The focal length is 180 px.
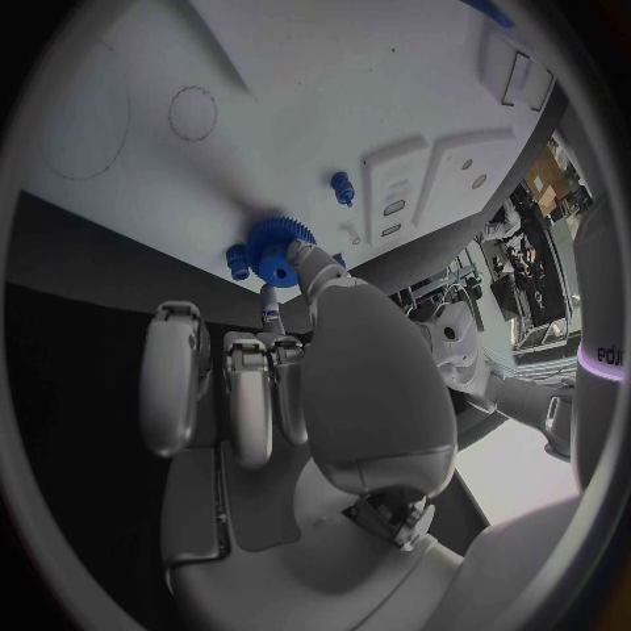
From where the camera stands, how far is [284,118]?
68 mm

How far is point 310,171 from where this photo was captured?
104 mm

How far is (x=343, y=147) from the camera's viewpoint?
93 mm

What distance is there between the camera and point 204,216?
4.01 inches

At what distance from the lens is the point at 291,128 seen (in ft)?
0.243

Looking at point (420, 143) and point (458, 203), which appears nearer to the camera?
point (420, 143)

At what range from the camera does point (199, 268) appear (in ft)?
0.504

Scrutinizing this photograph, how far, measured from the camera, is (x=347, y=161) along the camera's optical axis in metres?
0.103

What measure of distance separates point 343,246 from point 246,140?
0.155 meters

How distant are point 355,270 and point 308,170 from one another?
0.210 m

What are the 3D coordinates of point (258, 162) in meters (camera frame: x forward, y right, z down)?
(0.086, -0.031, -0.072)

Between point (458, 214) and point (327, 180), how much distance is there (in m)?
0.227

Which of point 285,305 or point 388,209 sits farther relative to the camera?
point 285,305

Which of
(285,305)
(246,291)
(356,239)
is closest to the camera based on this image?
(356,239)

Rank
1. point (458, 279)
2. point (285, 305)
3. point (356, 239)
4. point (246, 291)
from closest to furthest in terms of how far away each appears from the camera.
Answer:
point (356, 239) → point (246, 291) → point (285, 305) → point (458, 279)

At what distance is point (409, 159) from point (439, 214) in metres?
0.134

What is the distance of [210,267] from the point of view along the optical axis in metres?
0.152

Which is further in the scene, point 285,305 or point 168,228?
point 285,305

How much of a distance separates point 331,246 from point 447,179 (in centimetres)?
14.0

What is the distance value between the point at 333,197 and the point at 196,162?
0.335 ft

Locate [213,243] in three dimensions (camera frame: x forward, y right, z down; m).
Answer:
(0.128, -0.081, -0.047)

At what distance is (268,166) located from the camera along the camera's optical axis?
0.298 ft

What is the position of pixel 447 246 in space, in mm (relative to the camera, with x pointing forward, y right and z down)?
(330, 318, -128)
